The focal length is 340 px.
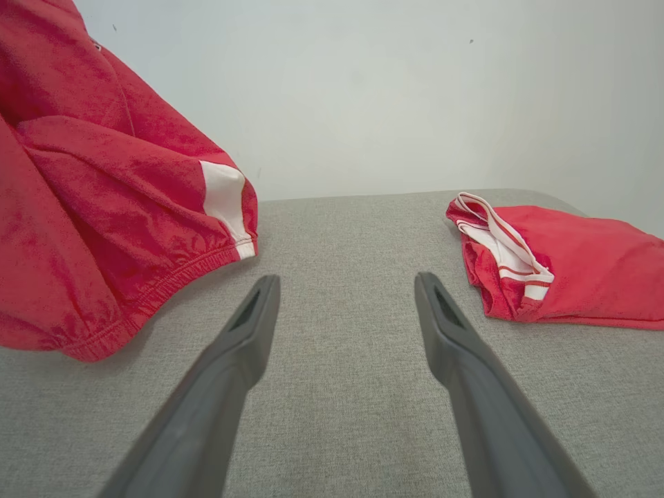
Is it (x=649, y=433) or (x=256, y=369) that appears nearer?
(x=256, y=369)

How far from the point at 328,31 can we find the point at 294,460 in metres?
0.601

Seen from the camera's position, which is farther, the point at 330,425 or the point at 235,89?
the point at 235,89

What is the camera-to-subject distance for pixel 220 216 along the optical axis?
298mm

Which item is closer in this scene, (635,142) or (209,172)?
(209,172)

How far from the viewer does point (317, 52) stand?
576mm

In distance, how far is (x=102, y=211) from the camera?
0.235 meters

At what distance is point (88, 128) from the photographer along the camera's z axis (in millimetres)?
240

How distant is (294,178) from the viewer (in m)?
0.668

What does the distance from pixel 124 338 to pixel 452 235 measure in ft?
0.998

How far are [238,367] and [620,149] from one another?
83.5cm

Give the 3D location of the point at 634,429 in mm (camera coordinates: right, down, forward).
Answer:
(174, 103, 169)

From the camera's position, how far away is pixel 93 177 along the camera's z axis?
0.776 ft

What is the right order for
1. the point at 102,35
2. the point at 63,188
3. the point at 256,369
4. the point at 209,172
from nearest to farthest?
the point at 256,369 < the point at 63,188 < the point at 209,172 < the point at 102,35

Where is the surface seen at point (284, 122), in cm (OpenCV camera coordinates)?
(-8.3, -22.3, 62.3)

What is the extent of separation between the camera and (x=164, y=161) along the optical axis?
0.843ft

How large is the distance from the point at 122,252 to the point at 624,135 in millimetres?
833

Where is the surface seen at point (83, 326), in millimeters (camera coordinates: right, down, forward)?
(-154, 48, 215)

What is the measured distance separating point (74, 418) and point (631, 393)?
34.4 centimetres

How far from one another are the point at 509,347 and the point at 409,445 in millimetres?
102

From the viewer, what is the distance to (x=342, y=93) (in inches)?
23.66

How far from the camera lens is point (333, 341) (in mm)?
237

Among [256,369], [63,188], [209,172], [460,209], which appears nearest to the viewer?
[256,369]
